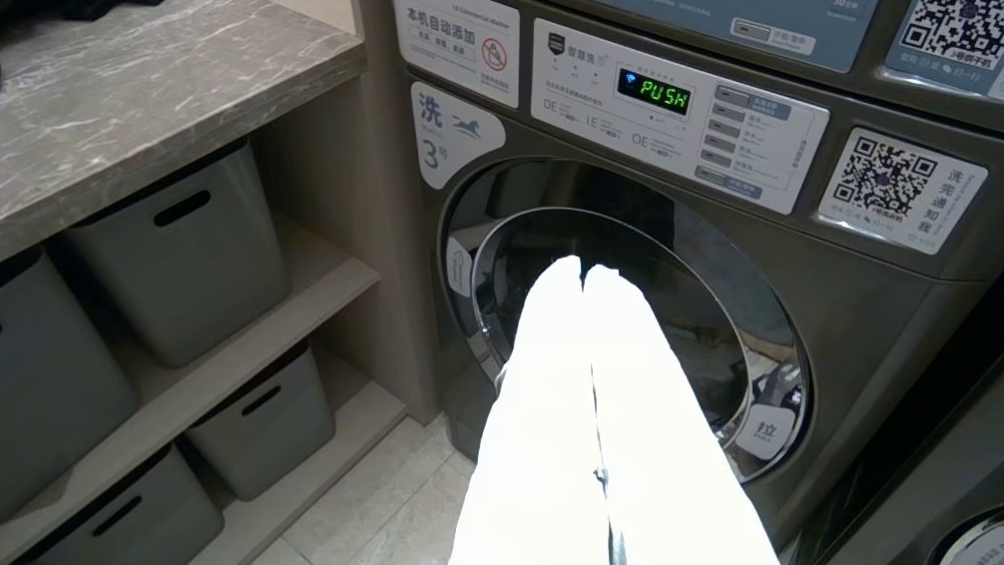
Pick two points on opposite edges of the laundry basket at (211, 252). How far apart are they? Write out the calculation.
True size ≈ 23.0 cm
Endpoints: (115, 302), (270, 222)
Size in the image = √((270 − 115)² + (302 − 222)²) = 174 px
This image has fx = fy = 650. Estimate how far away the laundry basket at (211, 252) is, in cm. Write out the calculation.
Depth = focal length × true size / size in the image = 650 × 23.0 / 174 = 85.9 cm
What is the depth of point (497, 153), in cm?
75.0
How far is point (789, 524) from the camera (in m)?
0.894
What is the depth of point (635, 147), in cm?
62.2
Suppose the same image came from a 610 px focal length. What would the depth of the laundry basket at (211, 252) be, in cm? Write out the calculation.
Depth = focal length × true size / size in the image = 610 × 23.0 / 174 = 80.6 cm
